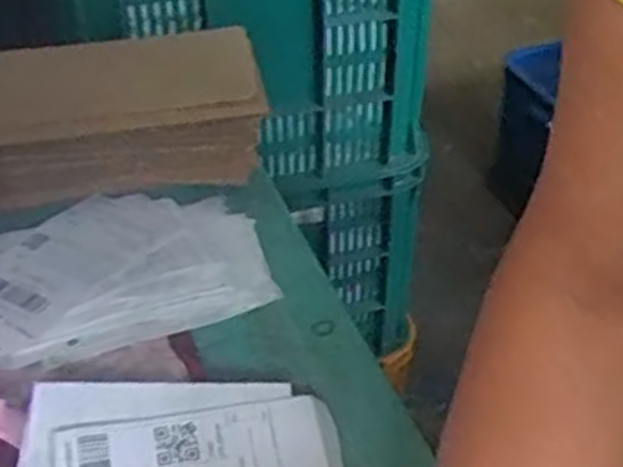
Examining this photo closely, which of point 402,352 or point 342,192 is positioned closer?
point 342,192

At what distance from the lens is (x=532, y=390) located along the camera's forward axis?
32.7 cm

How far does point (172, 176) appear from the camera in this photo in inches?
27.82

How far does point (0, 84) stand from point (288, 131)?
30.4cm

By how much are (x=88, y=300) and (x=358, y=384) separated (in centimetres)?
19.3

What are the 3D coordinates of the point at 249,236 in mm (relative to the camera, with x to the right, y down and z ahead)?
(-47, 2, 657)

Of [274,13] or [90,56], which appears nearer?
[90,56]

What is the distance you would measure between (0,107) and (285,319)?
265 millimetres

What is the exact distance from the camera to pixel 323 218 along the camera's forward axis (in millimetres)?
962

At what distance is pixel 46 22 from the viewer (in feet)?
2.85

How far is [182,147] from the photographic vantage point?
686 millimetres

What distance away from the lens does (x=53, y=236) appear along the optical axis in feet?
2.13

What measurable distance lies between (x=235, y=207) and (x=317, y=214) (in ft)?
0.91

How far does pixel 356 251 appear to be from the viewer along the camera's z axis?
1.01 meters

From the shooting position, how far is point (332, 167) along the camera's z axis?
0.93 m

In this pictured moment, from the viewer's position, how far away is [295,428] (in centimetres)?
50.7

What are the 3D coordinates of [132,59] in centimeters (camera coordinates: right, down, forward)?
(-14.9, -14.6, 73.2)

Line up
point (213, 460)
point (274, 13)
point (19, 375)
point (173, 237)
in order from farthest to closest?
point (274, 13) > point (173, 237) > point (19, 375) > point (213, 460)

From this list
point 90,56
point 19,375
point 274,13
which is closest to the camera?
point 19,375

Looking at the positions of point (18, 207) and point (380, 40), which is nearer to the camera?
point (18, 207)

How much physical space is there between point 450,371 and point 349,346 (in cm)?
103.4

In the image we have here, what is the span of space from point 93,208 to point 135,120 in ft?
0.27

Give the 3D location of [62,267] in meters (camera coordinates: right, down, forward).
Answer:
(-0.175, 0.024, 0.612)
